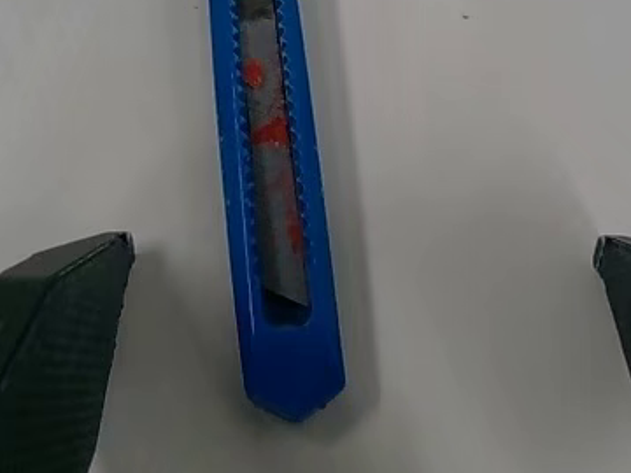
Q: Judge whether the spot at (141, 9) lies more than 6 cm away from the camera. (Y/N)
A: Y
Q: If you measured straight from the spot at (502, 330) to the blue cutter at (272, 109) with a ruler, what would you get? Measure in centimeters. Roughly is fine. Leave out the unit.
A: 5
Q: Work out how far the spot at (258, 391) is from the camera's viewpoint. Measure in centimeters. Roughly is fine. Leave out the unit.
A: 10
Q: How far from the spot at (141, 9) is the spot at (407, 30)? Measure in centimeters. Roughly is fine. Leave out the unit.
A: 5
